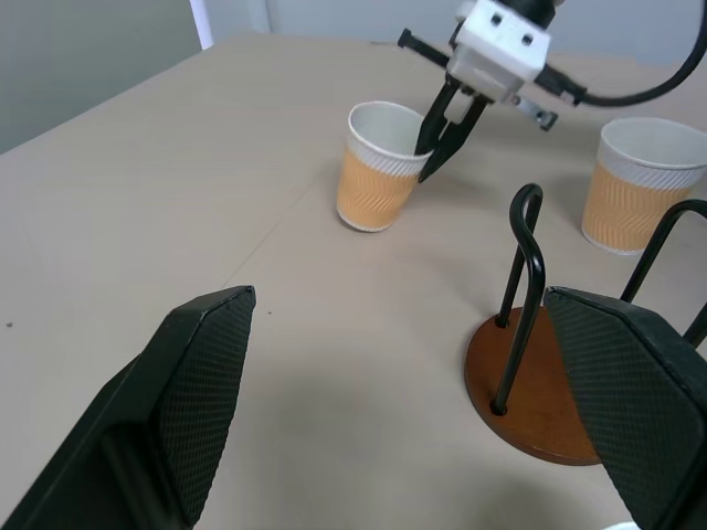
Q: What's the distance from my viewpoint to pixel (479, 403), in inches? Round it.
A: 10 in
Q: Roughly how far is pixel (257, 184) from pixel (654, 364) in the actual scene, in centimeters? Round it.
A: 42 cm
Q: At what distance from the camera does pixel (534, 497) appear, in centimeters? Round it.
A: 22 cm
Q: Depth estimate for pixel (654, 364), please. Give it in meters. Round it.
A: 0.07 m
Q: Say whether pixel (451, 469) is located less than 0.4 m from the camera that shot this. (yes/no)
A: yes
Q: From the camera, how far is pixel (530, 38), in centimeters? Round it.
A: 24 cm
